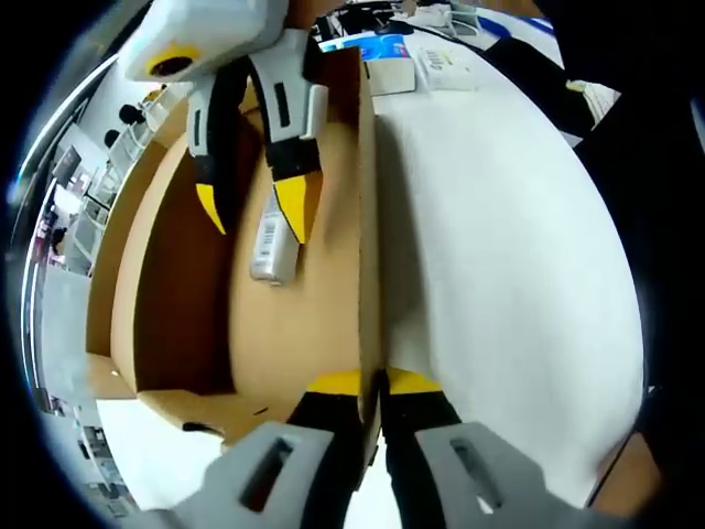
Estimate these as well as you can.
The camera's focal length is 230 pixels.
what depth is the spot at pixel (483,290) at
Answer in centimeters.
15.3
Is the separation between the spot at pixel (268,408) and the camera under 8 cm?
no
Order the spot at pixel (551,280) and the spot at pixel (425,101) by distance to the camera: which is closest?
spot at pixel (551,280)
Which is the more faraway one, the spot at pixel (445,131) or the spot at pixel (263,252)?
spot at pixel (445,131)
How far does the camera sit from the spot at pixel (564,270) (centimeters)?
14.3
